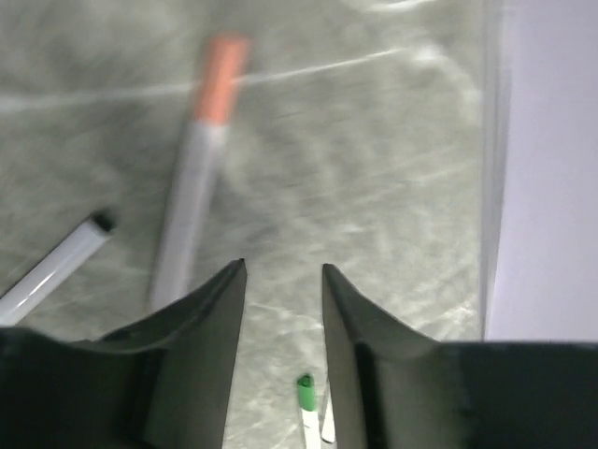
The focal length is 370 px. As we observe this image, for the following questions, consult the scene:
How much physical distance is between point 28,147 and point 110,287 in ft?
0.204

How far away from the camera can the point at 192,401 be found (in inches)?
3.04

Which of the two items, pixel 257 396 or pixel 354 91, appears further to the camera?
pixel 257 396

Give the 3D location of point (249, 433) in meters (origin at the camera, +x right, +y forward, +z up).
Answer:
(-0.034, 0.257, -0.146)

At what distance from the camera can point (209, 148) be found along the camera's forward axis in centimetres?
14.8

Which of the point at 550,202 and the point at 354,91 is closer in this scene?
the point at 354,91

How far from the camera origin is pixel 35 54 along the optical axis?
0.345 ft

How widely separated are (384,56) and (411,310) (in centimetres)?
21.7

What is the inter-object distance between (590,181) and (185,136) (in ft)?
0.906

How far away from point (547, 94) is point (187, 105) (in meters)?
0.238

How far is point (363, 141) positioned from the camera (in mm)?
196

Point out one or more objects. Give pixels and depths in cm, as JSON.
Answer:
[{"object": "marker", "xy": [192, 187], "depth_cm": 15.1}]

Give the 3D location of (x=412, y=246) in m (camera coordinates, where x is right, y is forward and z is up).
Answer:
(0.085, 0.272, -0.015)

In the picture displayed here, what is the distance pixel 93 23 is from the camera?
11.0cm

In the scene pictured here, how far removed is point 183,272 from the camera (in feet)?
0.548

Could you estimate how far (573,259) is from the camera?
31.1 centimetres

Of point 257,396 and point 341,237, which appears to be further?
point 257,396

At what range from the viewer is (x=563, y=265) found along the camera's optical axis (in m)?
0.323
